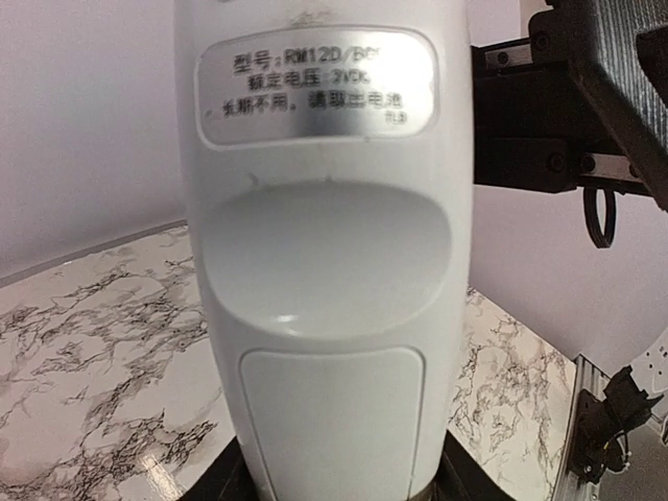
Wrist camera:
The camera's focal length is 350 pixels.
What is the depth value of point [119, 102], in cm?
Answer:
38.2cm
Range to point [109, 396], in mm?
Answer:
296mm
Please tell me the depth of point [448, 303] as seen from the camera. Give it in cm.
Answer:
5.3cm
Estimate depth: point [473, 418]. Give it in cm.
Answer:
42.6cm
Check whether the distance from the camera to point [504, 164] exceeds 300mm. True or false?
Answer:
False
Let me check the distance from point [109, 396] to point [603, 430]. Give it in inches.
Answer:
26.5in
